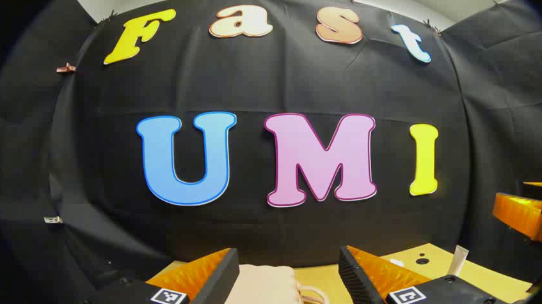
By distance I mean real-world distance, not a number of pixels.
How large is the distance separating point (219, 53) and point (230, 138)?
1.152 feet

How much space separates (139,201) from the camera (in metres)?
0.629

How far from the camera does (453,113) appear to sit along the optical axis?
63.8 centimetres

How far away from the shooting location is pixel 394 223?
63.3 cm

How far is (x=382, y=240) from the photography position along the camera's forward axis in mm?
635

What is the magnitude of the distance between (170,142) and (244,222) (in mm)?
376

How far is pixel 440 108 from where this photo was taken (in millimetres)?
640

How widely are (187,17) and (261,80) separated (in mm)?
505

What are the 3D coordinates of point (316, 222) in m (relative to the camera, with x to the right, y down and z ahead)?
(0.146, 0.265, 0.637)

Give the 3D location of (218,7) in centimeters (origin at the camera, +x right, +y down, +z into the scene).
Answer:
(-24.1, -67.8, 63.9)

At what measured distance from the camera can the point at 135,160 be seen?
0.616 m

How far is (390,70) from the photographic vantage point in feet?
2.141

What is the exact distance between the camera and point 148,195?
62.7 centimetres

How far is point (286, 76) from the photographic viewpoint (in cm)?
64.3

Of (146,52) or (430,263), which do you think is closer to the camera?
(430,263)

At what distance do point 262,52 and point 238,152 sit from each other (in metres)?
0.399

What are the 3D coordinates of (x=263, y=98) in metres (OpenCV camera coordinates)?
(-0.025, -0.194, 0.638)

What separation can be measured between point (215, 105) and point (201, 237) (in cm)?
51.2

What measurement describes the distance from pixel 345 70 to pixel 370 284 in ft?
2.403

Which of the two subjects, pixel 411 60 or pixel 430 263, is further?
pixel 411 60
